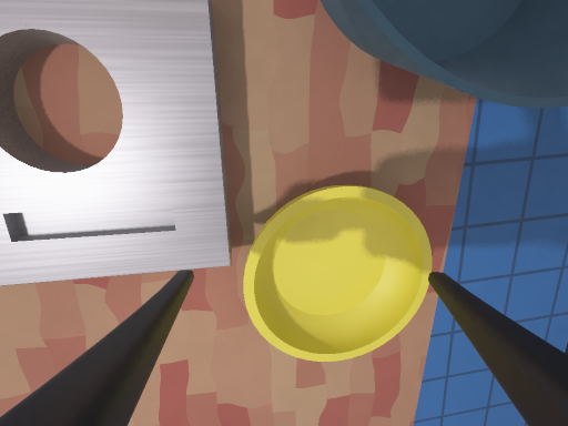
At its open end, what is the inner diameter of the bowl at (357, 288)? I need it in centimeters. 8.6 centimeters.
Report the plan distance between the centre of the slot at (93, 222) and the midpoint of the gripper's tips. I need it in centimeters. 8.6 centimeters.
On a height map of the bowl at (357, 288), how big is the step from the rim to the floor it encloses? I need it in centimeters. 1.8 centimeters.
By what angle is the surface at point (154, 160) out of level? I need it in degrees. 0°.
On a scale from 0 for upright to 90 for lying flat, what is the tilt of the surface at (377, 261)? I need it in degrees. 90°.
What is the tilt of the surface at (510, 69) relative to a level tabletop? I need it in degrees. 73°.
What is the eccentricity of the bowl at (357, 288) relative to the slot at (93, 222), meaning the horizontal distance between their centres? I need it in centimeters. 11.4 centimeters.
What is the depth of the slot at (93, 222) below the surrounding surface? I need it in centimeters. 0.6 centimeters.
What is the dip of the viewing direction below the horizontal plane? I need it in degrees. 71°.
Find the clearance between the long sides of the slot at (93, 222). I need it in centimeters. 1.2 centimeters.
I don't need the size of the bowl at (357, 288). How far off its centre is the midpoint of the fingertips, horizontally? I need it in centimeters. 3.2 centimeters.
